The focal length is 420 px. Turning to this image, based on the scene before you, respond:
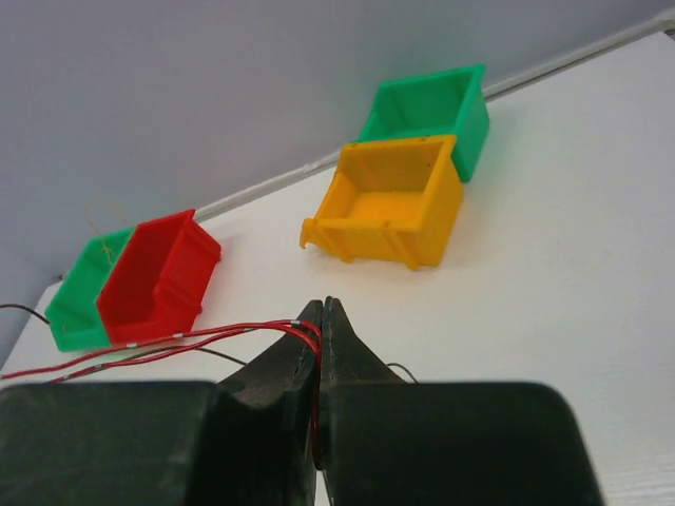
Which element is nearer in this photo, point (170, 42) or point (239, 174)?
point (170, 42)

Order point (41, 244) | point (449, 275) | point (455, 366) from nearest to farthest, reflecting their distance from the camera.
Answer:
point (455, 366) < point (449, 275) < point (41, 244)

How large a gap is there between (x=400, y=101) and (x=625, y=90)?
258mm

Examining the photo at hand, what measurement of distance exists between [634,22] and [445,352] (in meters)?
0.497

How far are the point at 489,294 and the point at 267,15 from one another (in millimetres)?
422

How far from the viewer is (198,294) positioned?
57.1cm

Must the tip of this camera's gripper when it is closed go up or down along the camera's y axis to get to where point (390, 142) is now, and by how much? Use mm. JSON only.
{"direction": "up", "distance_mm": 144}

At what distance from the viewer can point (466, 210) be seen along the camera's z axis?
1.512 ft

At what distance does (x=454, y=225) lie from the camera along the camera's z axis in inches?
17.94

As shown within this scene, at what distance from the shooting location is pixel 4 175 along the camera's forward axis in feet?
2.240

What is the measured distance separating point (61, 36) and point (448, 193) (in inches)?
20.44

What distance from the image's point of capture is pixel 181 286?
0.540 m

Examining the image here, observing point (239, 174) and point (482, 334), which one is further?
point (239, 174)

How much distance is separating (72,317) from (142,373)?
0.183 metres

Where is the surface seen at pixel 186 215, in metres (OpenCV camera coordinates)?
(-0.213, -0.056, 0.578)

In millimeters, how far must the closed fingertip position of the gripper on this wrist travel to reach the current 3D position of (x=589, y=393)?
257

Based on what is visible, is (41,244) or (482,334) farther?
(41,244)

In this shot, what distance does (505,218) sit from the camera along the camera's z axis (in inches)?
16.95

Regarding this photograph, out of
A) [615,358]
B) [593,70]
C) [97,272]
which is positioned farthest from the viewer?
[97,272]

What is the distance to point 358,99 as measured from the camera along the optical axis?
1.960 feet

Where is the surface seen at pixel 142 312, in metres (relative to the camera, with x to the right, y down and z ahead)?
(-0.286, 0.082, 0.602)

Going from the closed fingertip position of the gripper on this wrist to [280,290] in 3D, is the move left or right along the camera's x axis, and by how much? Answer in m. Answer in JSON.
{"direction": "left", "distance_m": 0.069}

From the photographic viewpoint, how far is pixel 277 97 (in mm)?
592

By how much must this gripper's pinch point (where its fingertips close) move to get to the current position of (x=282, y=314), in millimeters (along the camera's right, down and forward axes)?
(-63, 50, 343)

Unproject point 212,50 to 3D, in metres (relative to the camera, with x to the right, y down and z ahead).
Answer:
(-0.166, -0.269, 0.539)

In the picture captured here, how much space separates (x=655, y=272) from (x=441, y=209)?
0.185 meters

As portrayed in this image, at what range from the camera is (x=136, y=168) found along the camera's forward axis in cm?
67.8
